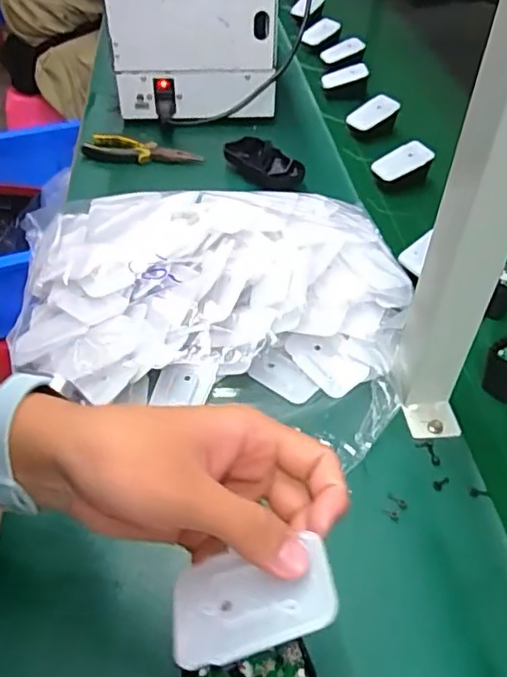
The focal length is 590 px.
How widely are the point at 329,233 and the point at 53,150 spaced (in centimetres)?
72.6

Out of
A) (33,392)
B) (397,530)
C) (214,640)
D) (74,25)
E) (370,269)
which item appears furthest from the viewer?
(74,25)

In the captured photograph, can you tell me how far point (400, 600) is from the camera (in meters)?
0.38

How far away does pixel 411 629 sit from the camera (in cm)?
36.6

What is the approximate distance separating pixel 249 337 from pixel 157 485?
0.866 ft

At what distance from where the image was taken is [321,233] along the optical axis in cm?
52.9

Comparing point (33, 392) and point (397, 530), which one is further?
point (397, 530)

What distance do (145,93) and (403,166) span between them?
35.7 centimetres

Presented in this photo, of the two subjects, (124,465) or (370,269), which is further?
(370,269)

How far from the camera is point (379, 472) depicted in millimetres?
442

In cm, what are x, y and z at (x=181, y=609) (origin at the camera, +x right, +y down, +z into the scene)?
(-3.0, 11.4, 25.1)

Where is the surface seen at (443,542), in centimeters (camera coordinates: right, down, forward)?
(13.0, 13.9, 40.6)

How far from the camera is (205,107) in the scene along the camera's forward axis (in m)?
0.81

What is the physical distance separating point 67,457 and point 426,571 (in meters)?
0.26

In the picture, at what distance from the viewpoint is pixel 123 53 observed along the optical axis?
762 millimetres

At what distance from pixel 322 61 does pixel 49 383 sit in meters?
0.88

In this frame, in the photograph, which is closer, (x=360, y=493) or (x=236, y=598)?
(x=236, y=598)

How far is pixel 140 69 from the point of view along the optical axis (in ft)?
2.54

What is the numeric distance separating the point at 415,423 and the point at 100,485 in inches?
11.51

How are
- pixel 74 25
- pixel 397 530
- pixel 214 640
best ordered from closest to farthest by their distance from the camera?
pixel 214 640 → pixel 397 530 → pixel 74 25

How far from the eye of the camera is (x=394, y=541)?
405 millimetres

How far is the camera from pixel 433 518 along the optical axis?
16.41 inches

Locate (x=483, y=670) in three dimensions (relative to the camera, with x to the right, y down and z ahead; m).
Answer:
(0.135, 0.195, 0.350)
